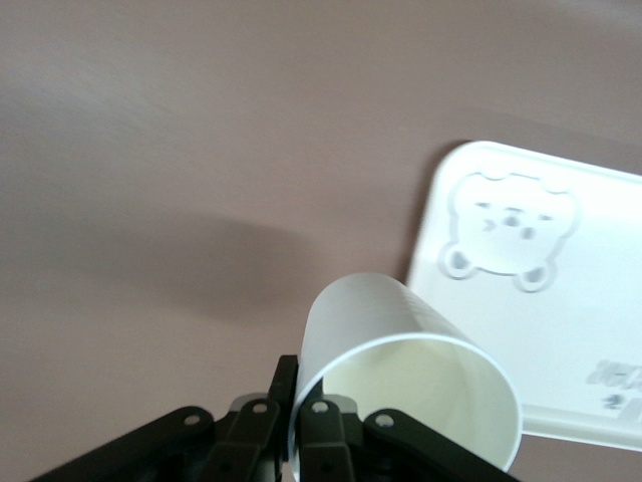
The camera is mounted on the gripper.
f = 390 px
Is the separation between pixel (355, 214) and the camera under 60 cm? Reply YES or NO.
YES
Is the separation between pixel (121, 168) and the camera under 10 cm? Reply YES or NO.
NO
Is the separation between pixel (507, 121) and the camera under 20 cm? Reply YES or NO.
NO
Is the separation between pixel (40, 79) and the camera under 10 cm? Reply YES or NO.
NO
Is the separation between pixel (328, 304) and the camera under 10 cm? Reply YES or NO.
NO
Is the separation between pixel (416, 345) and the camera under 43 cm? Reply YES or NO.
YES
